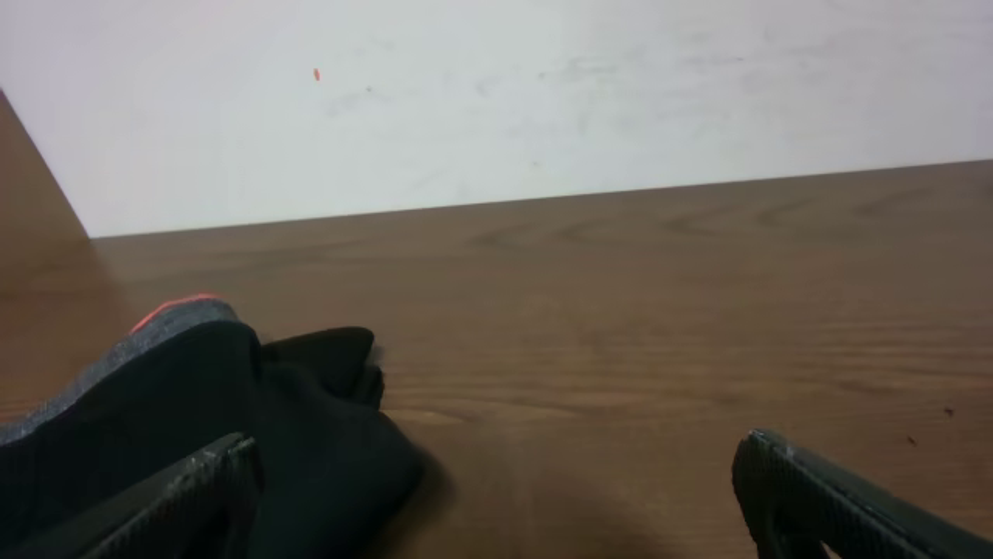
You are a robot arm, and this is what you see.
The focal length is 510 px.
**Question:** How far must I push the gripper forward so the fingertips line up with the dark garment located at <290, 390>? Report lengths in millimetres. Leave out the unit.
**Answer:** 116

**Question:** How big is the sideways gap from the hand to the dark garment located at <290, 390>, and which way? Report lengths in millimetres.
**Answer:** left by 97

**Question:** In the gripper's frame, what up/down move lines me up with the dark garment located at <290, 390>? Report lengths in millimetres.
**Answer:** down by 77

